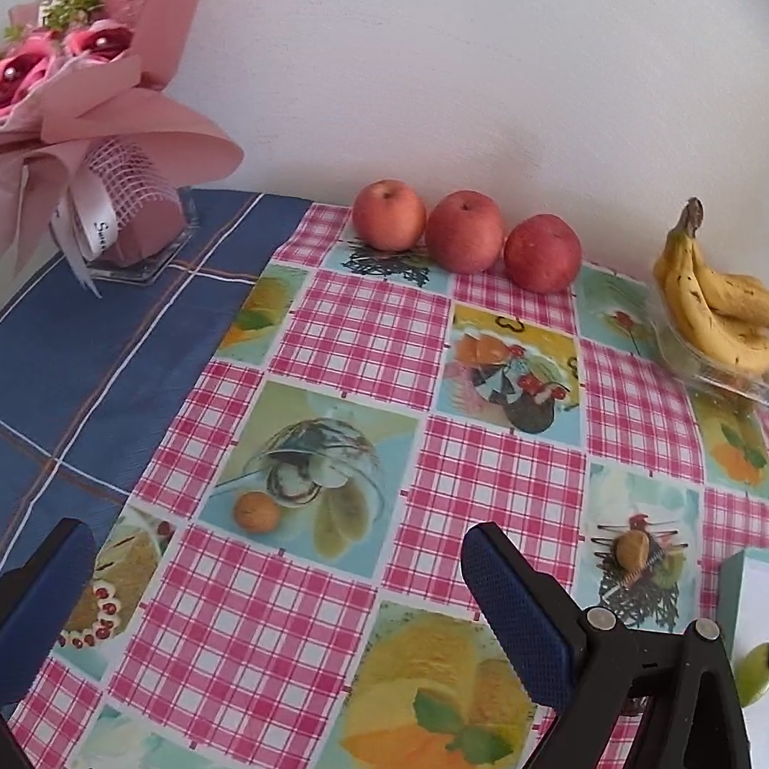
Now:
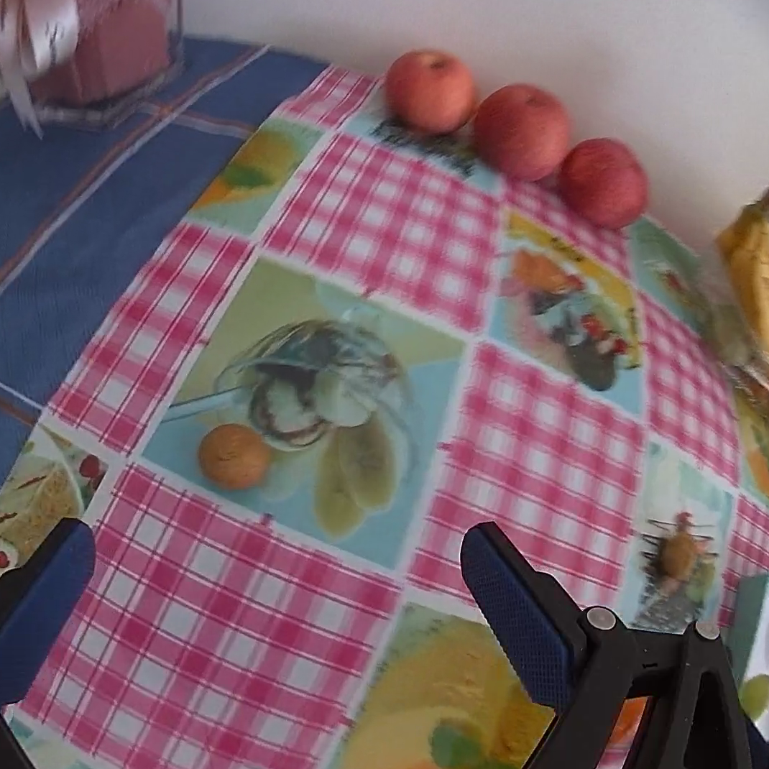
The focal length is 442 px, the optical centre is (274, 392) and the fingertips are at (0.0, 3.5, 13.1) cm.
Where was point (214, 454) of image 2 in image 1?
[242, 510]
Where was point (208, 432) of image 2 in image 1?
[238, 498]
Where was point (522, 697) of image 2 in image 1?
[491, 674]
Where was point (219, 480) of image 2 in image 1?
[248, 528]
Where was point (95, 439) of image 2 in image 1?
[167, 511]
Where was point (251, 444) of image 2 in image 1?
[266, 503]
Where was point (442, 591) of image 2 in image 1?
[410, 592]
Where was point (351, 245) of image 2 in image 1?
[330, 361]
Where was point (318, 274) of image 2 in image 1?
[308, 387]
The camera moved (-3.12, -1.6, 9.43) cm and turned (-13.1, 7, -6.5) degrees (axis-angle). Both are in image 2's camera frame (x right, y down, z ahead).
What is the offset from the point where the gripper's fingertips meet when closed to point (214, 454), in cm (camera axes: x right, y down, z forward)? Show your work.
Match in image 1: (242, 510)
Lens distortion: too large to triangulate
Depth by eye ≈ 15.8 cm
Right of the camera = (x - centre x) * depth / focal length = (214 - 274) * 15.8 / 442 = -2.1 cm
Down from the camera = (y - centre y) * depth / focal length = (454 - 392) * 15.8 / 442 = 2.2 cm
From the fingertips = (right, down, depth) - fingertips = (-2.1, 2.2, 15.8) - (0.0, 3.5, 13.1) = (-2.1, -1.3, 2.7) cm
Is that point where the fingertips would close? no
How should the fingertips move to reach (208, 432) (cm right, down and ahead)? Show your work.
Match in image 1: (238, 498)
Lens distortion: too large to triangulate
Depth by eye ≈ 16.5 cm
Right of the camera = (x - centre x) * depth / focal length = (208 - 274) * 16.5 / 442 = -2.5 cm
Down from the camera = (y - centre y) * depth / focal length = (432 - 392) * 16.5 / 442 = 1.5 cm
From the fingertips = (right, down, depth) - fingertips = (-2.5, 1.5, 16.5) - (0.0, 3.5, 13.1) = (-2.5, -2.0, 3.4) cm
Is that point where the fingertips would close? no
